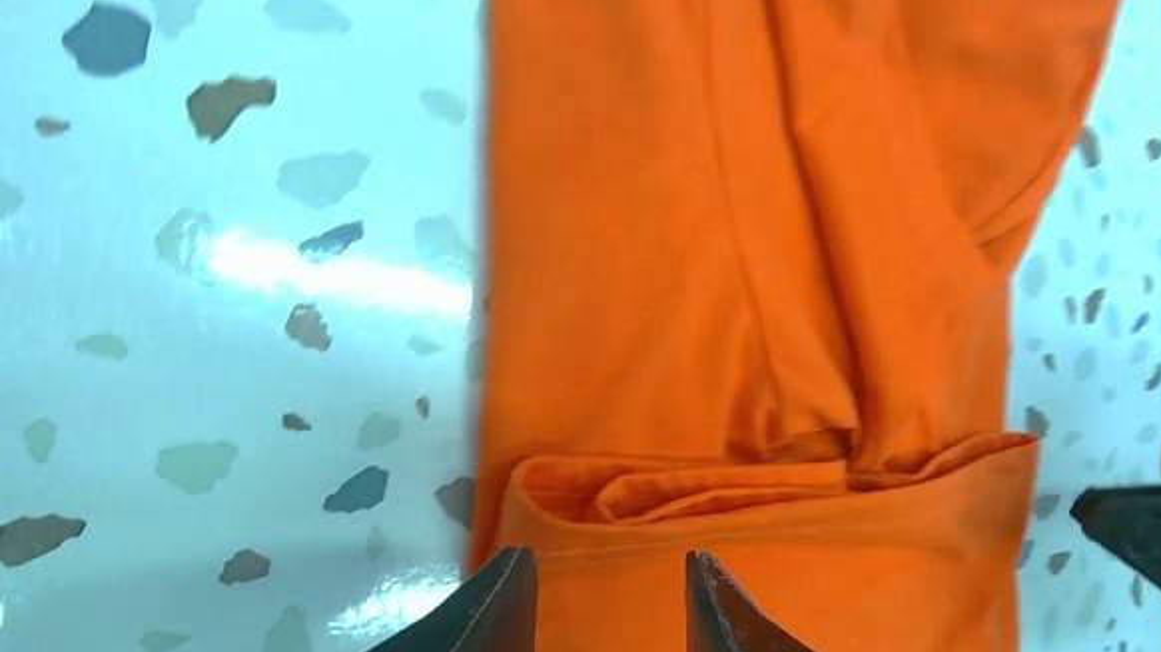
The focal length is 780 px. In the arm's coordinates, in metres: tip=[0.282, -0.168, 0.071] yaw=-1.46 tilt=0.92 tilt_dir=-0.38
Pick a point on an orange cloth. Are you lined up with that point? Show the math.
Orange cloth: at (778, 162)
Going straight down, the gripper lands at: (505, 523)
Error right in the picture ≈ 0.093 m
Error up in the picture ≈ 0.104 m
Picture right, in the arm's axes = (cos(yaw), sin(yaw)) = (cos(-1.46), sin(-1.46)) = (0.111, -0.994)
Picture up, in the arm's axes = (-sin(yaw), cos(yaw)) = (0.994, 0.111)
Move = error right × picture right + error up × picture up = 0.093 × (0.111, -0.994) + 0.104 × (0.994, 0.111) = (0.114, -0.081) m
Goal = tip + move = (0.282, -0.168) + (0.114, -0.081) = (0.396, -0.249) m
Distance to move = √(0.114² + (-0.081)²) = 0.140 m
Lined up (within 0.02 m)? 0.140 ≥ 0.02, so no
